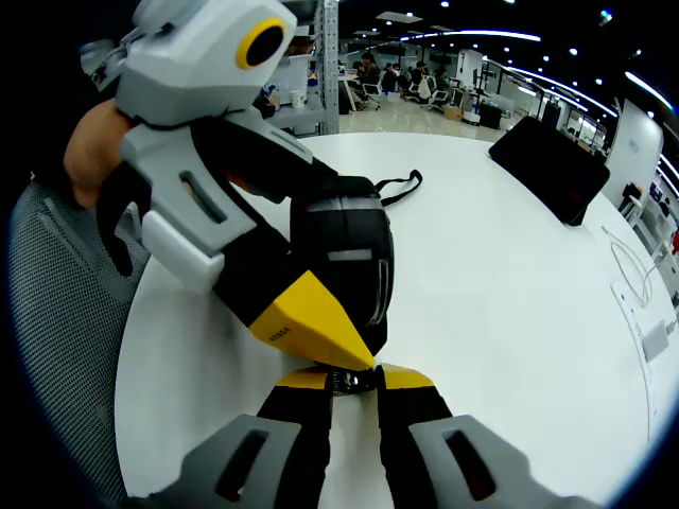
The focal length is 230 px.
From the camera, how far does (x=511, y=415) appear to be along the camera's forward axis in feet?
0.302

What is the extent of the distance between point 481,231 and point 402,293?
0.400ft

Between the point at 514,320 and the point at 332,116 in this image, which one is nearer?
the point at 514,320

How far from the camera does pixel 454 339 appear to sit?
0.134 meters

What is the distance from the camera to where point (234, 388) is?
4.44 inches

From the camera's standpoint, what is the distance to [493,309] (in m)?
0.147

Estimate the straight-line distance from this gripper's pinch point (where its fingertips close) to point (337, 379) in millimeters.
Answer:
18

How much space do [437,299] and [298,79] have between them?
3.687 feet

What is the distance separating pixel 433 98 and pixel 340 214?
5.314m

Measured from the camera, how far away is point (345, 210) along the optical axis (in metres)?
0.089

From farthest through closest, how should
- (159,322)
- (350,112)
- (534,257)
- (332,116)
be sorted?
1. (350,112)
2. (332,116)
3. (534,257)
4. (159,322)

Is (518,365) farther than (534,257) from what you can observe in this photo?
No

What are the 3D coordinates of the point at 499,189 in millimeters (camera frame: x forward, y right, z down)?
(269, 226, -107)

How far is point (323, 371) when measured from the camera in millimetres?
97

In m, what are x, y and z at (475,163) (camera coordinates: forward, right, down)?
(0.325, 0.225, -0.172)

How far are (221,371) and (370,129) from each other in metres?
3.197

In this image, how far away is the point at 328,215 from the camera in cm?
8.7

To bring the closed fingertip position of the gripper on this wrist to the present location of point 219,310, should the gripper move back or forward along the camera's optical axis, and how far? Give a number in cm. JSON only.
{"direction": "forward", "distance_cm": 2.5}

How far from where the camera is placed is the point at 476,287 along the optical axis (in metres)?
0.161

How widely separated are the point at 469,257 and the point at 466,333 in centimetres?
7.6

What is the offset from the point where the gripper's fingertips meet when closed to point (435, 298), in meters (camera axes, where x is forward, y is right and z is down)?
(0.031, 0.061, -0.034)

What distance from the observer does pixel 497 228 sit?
209 millimetres

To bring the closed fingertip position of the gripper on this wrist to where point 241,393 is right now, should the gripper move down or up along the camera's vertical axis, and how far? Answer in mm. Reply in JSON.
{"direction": "down", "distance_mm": 21}

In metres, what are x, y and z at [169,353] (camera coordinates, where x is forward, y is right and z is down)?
(0.122, -0.138, 0.071)

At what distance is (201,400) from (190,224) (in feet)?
0.412

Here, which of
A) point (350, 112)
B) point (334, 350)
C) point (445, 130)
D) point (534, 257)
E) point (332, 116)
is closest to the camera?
point (334, 350)

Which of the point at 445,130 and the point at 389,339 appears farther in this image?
the point at 445,130
